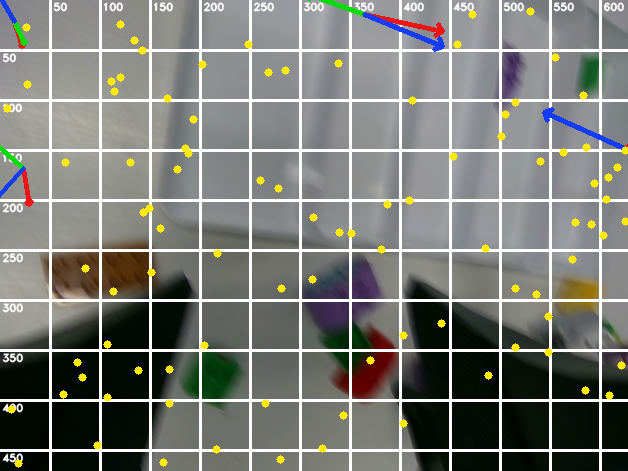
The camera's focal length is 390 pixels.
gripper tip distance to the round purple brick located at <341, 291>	14cm
